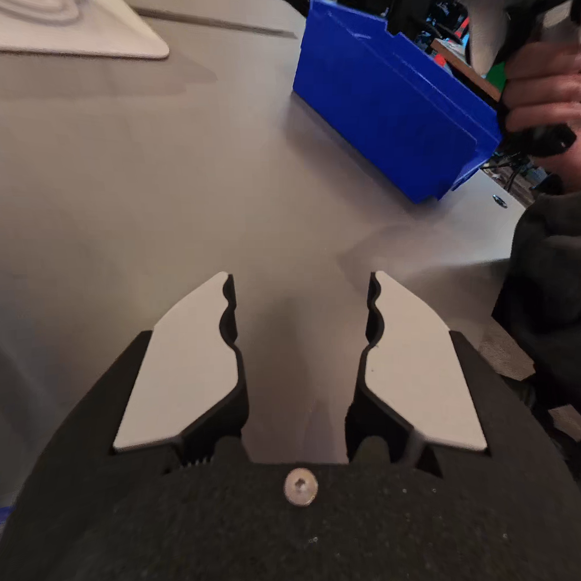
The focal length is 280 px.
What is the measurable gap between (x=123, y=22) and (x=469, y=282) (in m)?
0.52

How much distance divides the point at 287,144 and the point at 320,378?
285 mm

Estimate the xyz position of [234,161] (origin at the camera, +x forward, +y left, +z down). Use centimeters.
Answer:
(29.2, 5.7, -13.3)

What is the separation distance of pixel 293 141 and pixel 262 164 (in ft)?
0.26

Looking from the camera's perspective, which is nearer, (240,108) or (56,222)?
(56,222)

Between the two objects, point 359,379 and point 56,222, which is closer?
point 359,379

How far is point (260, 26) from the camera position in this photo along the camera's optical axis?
52.6 cm

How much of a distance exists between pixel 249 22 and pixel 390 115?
1.215 feet

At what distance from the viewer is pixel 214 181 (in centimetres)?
26.6

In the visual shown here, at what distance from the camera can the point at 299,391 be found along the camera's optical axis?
7.40 inches

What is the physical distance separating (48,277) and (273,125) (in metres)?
0.30

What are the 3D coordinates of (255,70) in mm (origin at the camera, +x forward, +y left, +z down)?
(422, 51, -328)

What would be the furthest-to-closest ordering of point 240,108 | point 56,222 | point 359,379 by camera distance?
point 240,108 → point 56,222 → point 359,379

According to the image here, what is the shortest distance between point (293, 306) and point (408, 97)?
0.29 meters

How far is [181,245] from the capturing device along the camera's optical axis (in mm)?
217

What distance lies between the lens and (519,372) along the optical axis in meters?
1.35

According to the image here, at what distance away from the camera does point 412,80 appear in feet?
1.56

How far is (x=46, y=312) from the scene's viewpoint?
163mm

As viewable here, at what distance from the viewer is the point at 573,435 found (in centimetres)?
36.1

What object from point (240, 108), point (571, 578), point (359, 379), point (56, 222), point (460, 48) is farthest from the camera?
point (460, 48)

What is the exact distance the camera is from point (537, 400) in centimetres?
40.2

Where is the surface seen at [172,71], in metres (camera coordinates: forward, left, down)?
(0.338, 0.137, -0.257)

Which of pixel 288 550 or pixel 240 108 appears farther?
pixel 240 108
